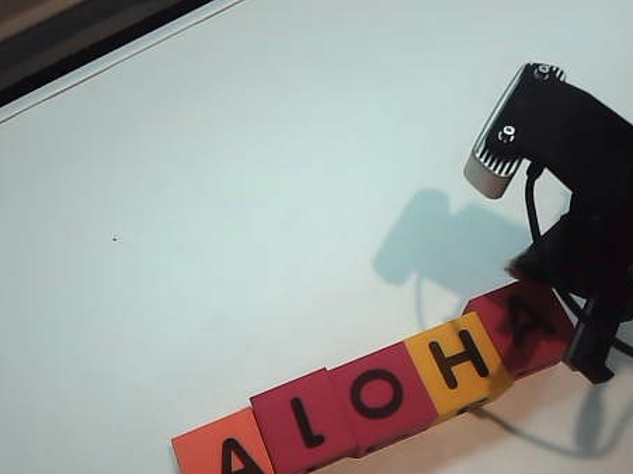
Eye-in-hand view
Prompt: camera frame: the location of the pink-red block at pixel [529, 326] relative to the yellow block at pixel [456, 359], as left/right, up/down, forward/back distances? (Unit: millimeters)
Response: Right by 46 mm; up by 20 mm; forward by 5 mm.

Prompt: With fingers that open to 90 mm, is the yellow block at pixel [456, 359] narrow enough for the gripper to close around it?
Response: Yes.

